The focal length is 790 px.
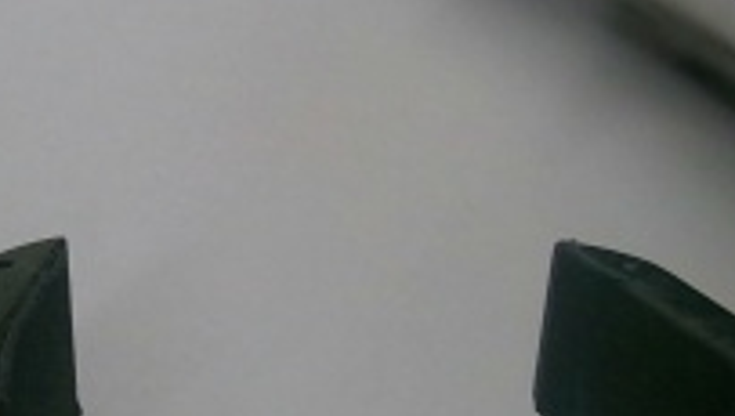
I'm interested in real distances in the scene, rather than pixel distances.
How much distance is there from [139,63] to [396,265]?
0.339 ft

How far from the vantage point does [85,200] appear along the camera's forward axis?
205 millimetres

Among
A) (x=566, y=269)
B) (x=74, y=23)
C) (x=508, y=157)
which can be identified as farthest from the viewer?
(x=508, y=157)

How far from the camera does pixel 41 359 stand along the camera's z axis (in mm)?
85

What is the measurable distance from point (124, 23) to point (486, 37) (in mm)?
159

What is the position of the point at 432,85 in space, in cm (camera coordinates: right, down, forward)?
(2.3, -4.6, 31.1)

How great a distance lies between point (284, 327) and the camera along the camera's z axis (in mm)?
209

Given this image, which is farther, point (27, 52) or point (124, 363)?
point (27, 52)

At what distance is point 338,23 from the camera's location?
1.015 feet

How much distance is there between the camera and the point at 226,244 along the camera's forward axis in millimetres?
218

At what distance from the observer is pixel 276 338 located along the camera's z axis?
0.205 meters

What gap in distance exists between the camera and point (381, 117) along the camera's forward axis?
0.285m

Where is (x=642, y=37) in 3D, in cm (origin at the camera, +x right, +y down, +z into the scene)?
(12.7, -7.9, 41.1)

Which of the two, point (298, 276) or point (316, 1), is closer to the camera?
point (298, 276)

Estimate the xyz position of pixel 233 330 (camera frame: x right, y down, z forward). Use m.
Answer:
(-0.035, 0.032, 0.200)

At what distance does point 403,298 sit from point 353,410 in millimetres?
44

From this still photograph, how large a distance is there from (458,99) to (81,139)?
0.492 ft

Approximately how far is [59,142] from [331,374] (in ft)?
0.326

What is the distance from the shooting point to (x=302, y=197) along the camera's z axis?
0.243 meters

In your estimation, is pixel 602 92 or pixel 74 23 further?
pixel 602 92

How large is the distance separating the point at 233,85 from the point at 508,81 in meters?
0.124

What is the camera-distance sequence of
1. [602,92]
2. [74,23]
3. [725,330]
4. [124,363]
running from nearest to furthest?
[725,330]
[124,363]
[74,23]
[602,92]

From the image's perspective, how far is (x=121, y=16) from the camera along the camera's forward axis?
0.259 metres
